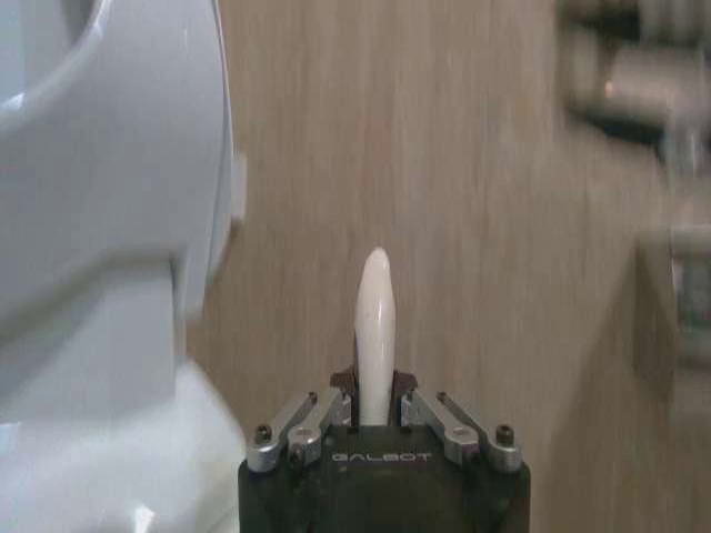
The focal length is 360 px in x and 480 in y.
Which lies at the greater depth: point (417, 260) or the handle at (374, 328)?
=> Point (417, 260)
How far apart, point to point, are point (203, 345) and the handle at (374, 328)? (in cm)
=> 47.1 cm
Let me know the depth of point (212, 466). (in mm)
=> 246 mm
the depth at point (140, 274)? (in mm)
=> 254 mm
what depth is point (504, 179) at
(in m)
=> 0.402 m
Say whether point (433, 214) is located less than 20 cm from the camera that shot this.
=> No
